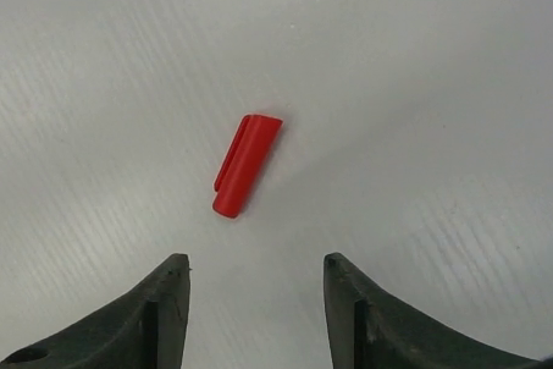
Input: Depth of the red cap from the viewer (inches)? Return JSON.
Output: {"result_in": 6.9}
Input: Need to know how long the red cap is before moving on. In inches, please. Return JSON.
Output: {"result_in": 1.6}
